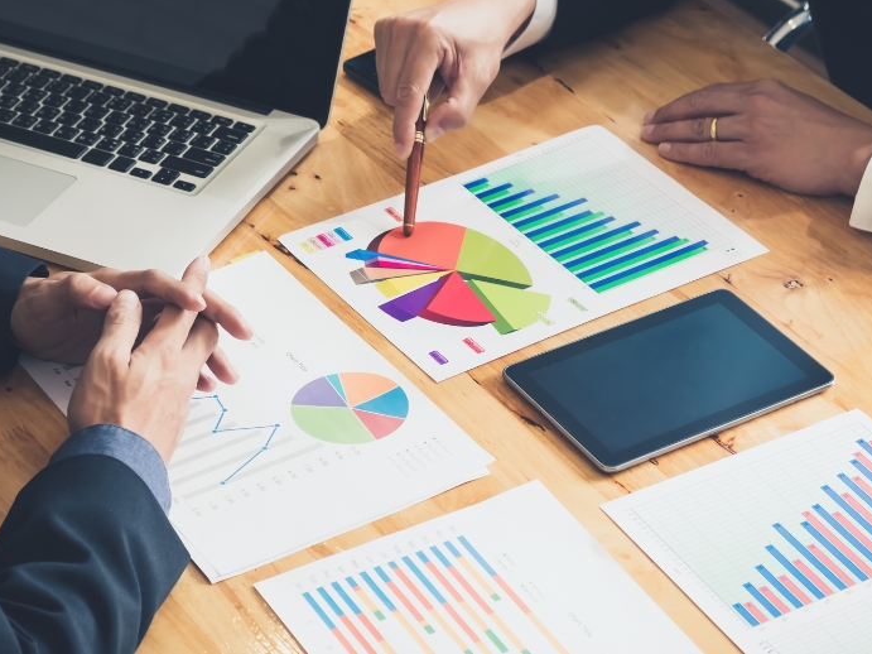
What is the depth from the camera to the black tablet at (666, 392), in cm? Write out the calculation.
Opposite edges: (503, 375), (831, 384)
Physical span parallel to the image plane ~ 30.1 cm
Span in the image = sqrt((831 - 503)**2 + (384 - 375)**2) = 328 px
Focal length ~ 1190 px
Distance from the camera = focal length * physical span / span in the image = 1190 * 30.1 / 328 = 109.2 cm
